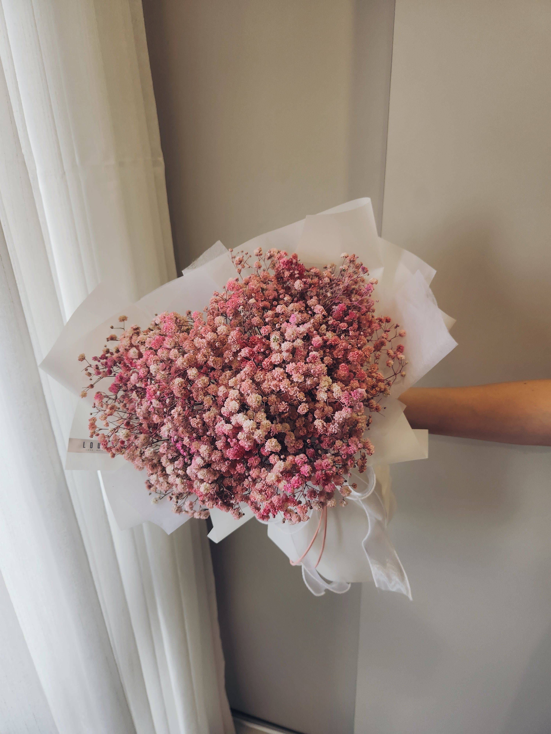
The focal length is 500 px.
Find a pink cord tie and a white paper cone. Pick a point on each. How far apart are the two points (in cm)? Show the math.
Pink cord tie: pixel (314, 539), depth ≈ 58.1 cm
White paper cone: pixel (384, 427), depth ≈ 49.7 cm
Gap across the image ≈ 15.5 cm
Depth gap = 58.1 - 49.7 = 8.4 cm
Straight-line distance = √(gap across the image² + depth gap²) = √(15.5² + 8.4²) = 17.6 cm
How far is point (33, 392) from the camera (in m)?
0.543
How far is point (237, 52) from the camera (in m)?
0.702
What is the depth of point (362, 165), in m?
0.699
